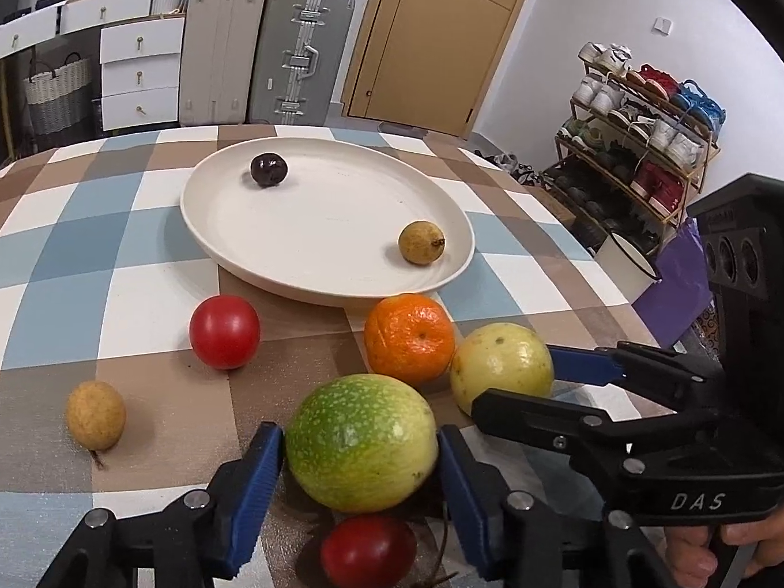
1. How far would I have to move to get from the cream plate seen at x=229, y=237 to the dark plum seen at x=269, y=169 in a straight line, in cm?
Looks like 7.2 centimeters.
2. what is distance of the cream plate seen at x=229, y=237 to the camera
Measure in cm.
It's 20.1 centimeters away.
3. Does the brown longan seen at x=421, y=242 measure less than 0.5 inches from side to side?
nope
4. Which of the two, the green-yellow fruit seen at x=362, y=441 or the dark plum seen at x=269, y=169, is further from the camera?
I'd go with the dark plum.
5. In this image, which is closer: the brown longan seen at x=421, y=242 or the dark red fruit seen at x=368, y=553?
The dark red fruit, by the look of it.
